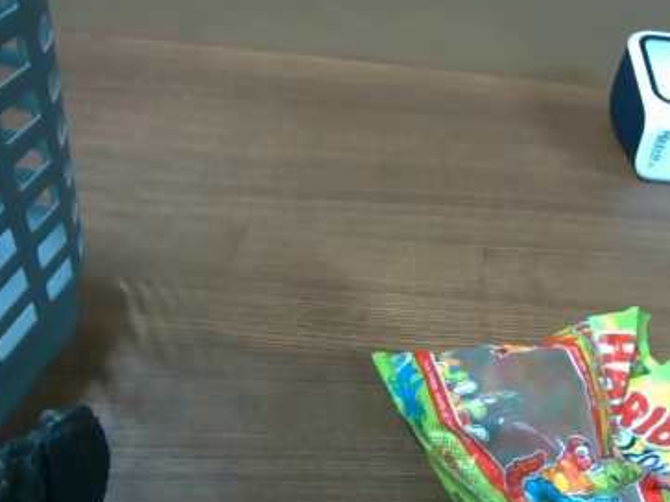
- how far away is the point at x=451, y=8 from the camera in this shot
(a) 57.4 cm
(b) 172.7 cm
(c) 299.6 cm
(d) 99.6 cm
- (a) 57.4 cm
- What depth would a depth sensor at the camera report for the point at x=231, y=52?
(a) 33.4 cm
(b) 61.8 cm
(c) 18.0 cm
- (b) 61.8 cm
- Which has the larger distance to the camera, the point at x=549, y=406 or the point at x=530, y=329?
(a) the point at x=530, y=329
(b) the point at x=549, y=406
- (a) the point at x=530, y=329
